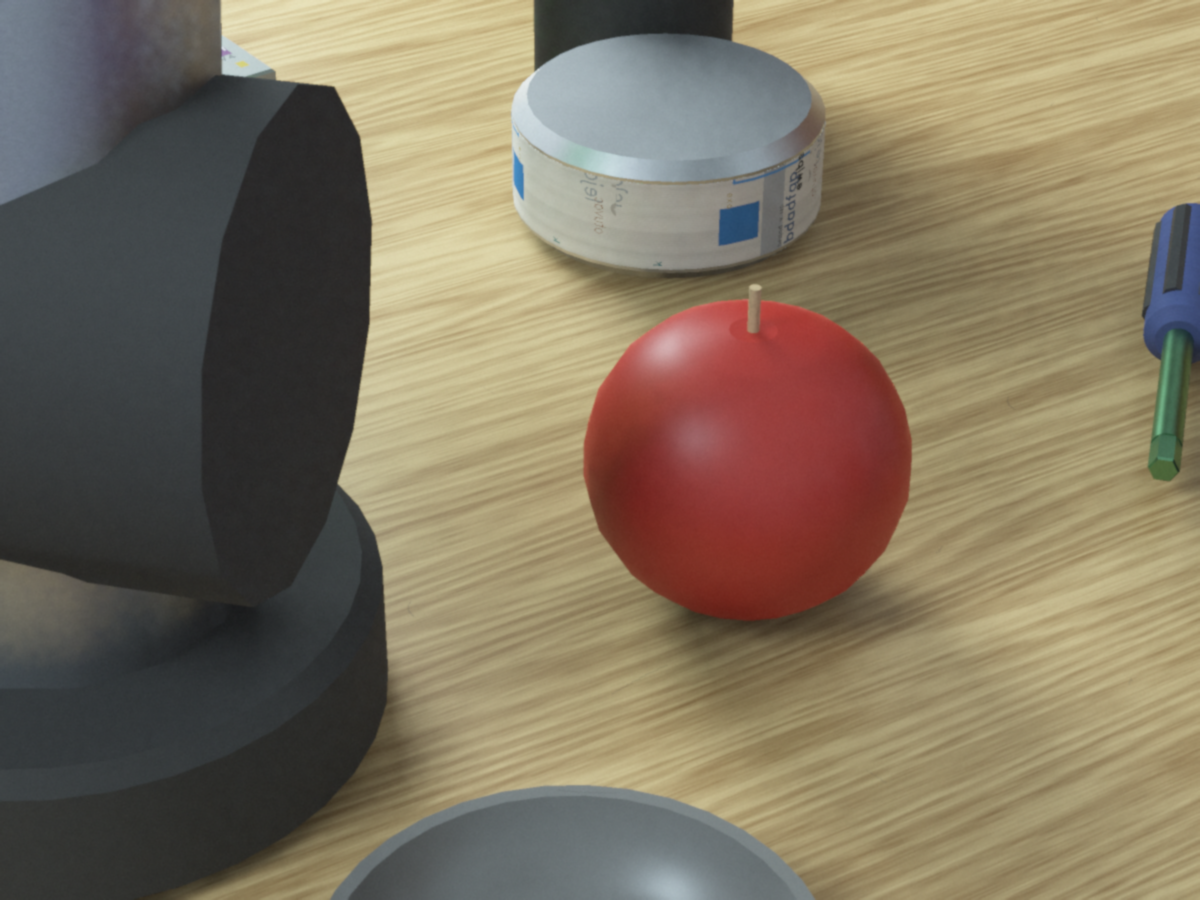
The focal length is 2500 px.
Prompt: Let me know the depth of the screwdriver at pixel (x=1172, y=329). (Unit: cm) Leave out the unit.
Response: 61.9

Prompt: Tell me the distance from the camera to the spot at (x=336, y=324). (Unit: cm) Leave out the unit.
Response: 47.8

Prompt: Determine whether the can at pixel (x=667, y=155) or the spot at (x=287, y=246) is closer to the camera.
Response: spot at (x=287, y=246)

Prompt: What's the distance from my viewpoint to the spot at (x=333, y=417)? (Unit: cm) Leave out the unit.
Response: 48.4

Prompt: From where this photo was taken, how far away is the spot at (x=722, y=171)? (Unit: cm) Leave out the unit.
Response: 64.4

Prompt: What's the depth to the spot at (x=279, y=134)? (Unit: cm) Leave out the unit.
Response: 43.0

